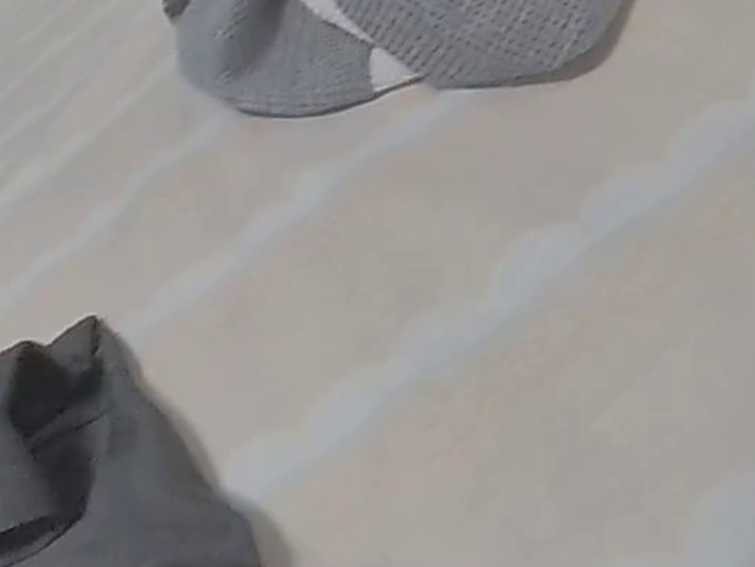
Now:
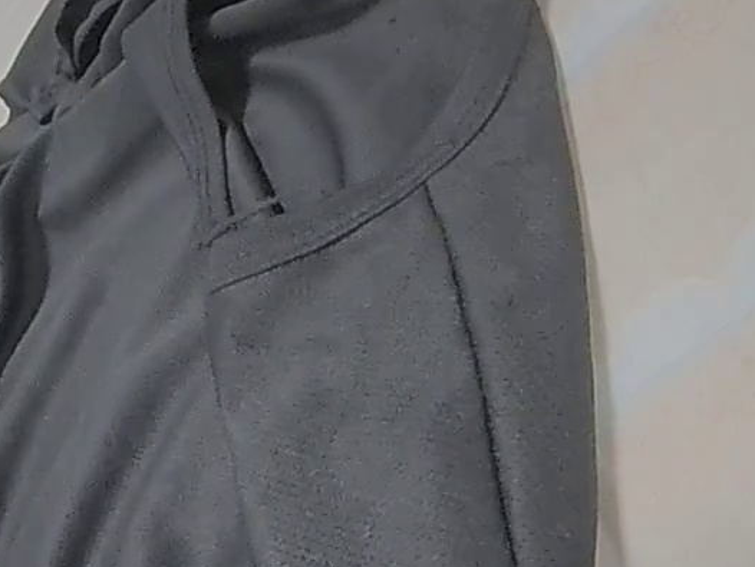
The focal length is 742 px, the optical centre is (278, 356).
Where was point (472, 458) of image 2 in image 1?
out of view
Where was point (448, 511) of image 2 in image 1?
out of view
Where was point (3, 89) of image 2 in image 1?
out of view
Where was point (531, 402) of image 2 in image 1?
out of view
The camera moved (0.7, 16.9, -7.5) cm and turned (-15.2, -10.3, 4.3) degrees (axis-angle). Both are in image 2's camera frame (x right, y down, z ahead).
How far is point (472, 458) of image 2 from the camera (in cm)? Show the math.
Same point in image 1: out of view, so can't triangulate
Depth ≈ 13.5 cm
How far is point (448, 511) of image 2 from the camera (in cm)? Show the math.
Same point in image 1: out of view, so can't triangulate
Depth ≈ 13.3 cm
